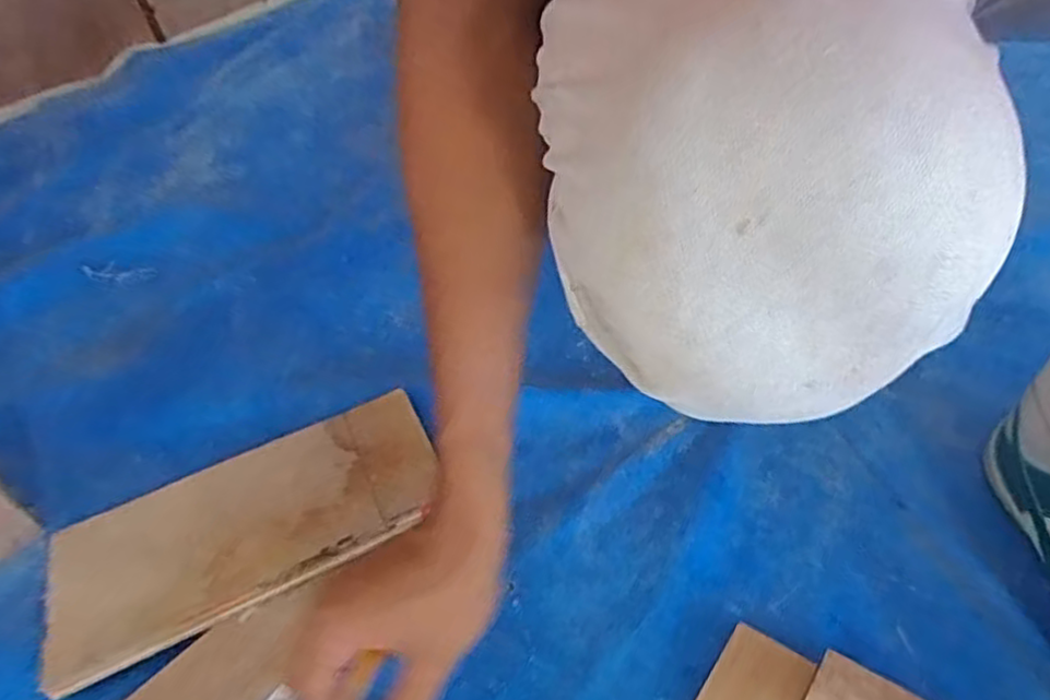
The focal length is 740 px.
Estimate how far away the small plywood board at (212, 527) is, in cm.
50.6
